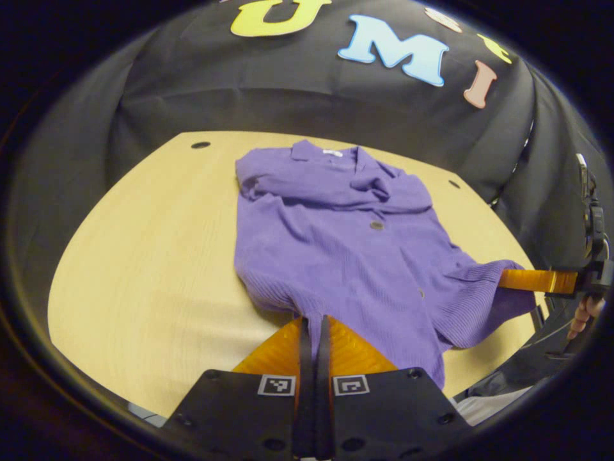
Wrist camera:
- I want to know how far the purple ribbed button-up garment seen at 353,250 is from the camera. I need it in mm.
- 286 millimetres
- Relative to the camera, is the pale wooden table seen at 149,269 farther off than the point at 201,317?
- Yes
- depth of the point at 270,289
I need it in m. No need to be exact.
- 0.18 metres
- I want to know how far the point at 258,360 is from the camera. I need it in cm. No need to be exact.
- 9 centimetres
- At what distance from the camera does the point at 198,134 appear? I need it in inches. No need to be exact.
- 24 inches
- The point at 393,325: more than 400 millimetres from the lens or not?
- No
